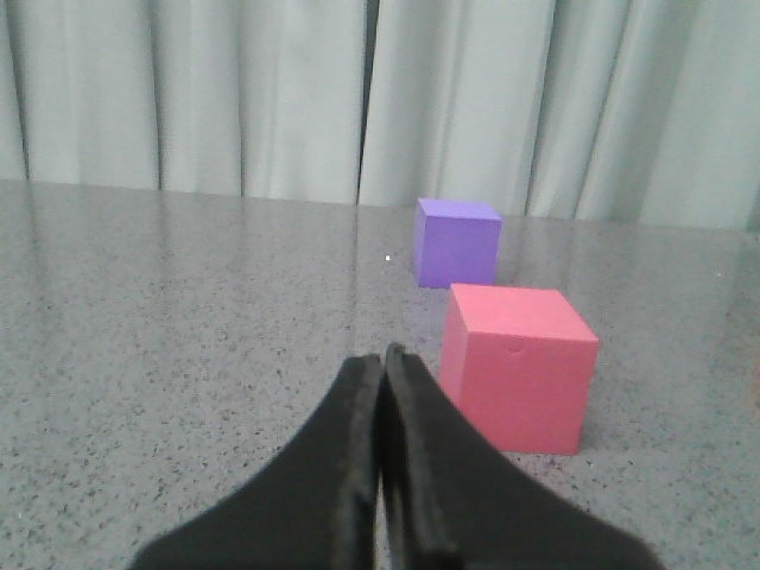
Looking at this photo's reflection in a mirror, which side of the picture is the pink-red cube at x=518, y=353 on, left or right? Left.
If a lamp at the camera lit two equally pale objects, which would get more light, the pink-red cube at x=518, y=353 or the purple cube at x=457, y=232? The pink-red cube.
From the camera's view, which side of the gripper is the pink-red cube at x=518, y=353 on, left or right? Right.
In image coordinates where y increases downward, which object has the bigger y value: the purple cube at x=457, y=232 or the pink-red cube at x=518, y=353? The pink-red cube.
